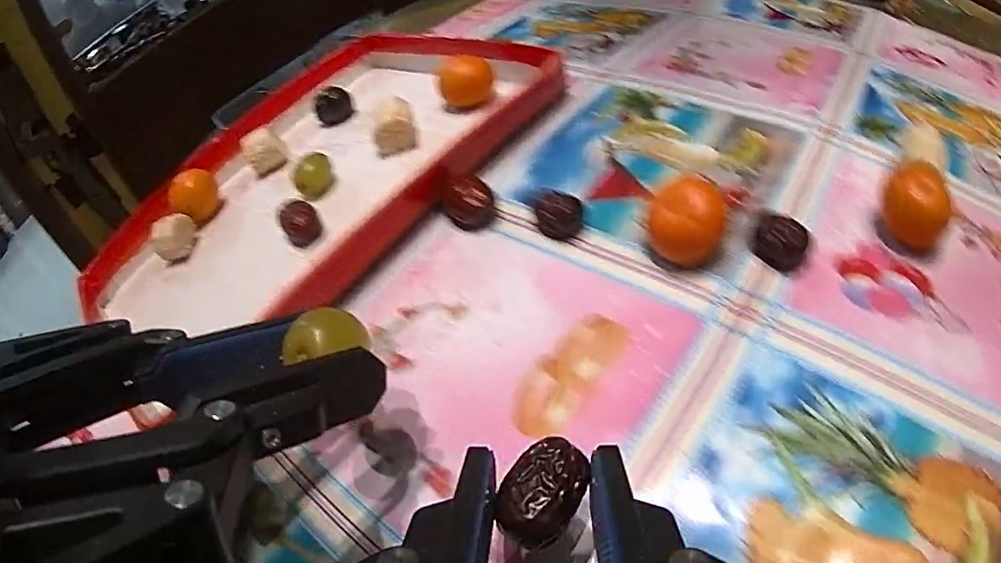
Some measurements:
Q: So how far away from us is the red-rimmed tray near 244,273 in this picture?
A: 24.8 centimeters
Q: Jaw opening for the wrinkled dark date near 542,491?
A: 1.8 centimeters
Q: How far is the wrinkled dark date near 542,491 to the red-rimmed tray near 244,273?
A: 22.0 centimeters
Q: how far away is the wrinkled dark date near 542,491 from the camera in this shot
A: 11.2 centimeters
